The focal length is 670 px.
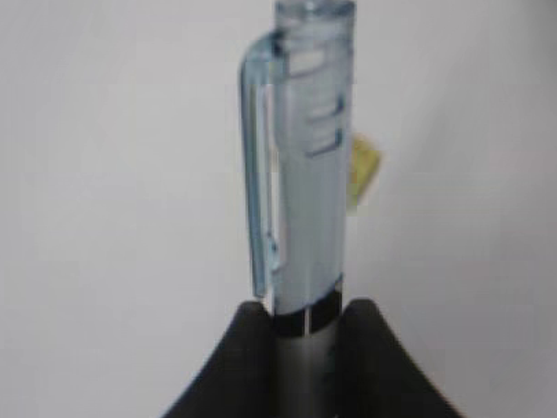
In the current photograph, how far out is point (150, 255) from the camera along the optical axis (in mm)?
240

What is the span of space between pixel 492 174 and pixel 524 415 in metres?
0.09

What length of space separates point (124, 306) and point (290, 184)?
15.9 cm

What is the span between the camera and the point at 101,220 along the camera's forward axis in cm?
24.0

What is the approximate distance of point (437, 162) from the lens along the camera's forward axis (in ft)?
0.77

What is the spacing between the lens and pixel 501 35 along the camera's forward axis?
9.11 inches

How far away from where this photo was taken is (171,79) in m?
0.24

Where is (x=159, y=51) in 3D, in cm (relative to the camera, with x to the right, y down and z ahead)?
(-4.1, -5.4, 23.5)

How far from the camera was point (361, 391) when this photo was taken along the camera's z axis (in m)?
0.09

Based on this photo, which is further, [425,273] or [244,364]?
[425,273]

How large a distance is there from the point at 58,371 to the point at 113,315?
0.03 m

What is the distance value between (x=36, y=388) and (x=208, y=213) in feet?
0.28

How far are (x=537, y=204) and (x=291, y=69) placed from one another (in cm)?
17.1

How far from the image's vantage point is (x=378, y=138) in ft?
0.77

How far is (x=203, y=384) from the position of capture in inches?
3.56

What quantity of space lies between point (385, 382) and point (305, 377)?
2.7 centimetres

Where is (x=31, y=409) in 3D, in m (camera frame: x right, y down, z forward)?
(-0.087, 0.070, 0.244)

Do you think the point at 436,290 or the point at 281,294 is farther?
the point at 436,290

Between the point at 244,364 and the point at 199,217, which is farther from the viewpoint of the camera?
the point at 199,217

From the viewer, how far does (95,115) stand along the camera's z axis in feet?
0.78

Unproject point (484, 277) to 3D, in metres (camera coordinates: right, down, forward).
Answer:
(0.073, 0.025, 0.238)
